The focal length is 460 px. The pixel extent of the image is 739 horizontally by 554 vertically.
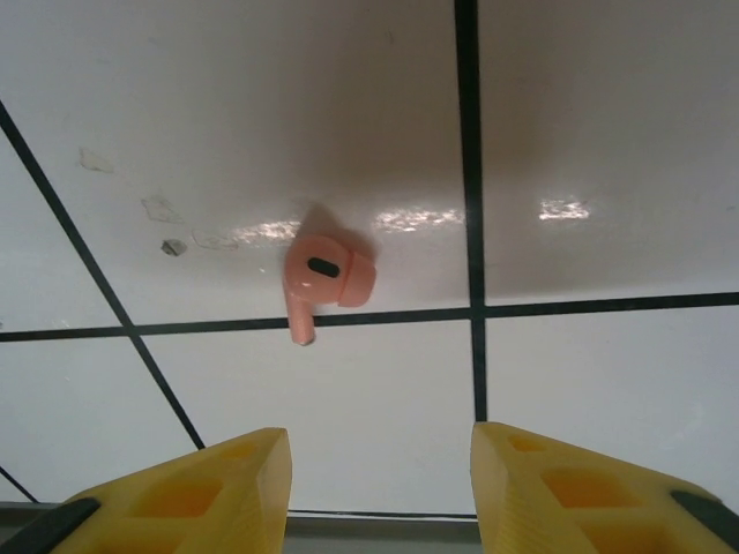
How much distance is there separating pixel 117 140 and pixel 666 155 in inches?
4.50

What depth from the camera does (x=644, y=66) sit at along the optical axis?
0.263 ft

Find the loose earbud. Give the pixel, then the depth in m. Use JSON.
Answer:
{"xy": [323, 275], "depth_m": 0.102}

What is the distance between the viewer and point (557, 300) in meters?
0.111

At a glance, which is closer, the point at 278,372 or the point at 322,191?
the point at 322,191

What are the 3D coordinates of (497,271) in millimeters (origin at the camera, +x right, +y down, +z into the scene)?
(30, -2, 108)

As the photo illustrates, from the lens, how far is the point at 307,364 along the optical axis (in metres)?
0.134

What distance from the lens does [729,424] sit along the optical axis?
0.129 meters

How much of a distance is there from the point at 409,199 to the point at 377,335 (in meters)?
0.041

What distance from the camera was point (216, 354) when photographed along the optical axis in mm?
136

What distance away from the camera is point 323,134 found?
0.307 ft

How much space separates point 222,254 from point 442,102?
0.210 ft

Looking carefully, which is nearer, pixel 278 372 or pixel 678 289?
pixel 678 289

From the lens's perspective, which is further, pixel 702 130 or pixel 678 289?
pixel 678 289

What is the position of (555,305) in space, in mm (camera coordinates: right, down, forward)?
(46, 6, 112)

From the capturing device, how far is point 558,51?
0.080m

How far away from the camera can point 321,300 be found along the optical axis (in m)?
0.105
